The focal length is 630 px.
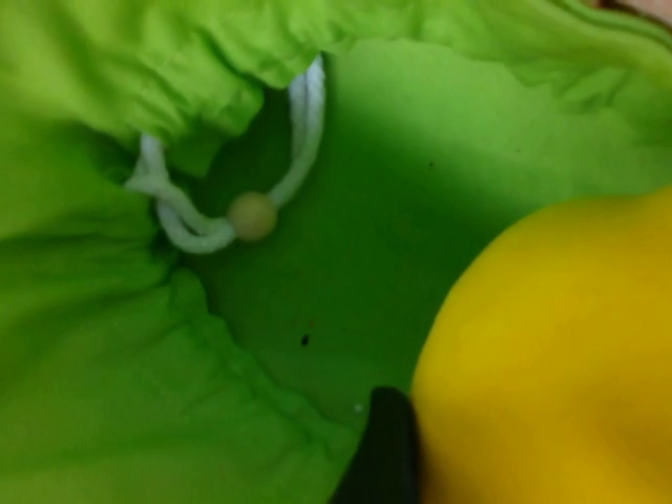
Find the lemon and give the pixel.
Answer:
[557, 357]

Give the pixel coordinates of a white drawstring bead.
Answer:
(254, 215)

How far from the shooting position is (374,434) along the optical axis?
9.6cm

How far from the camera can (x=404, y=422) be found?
0.321 feet
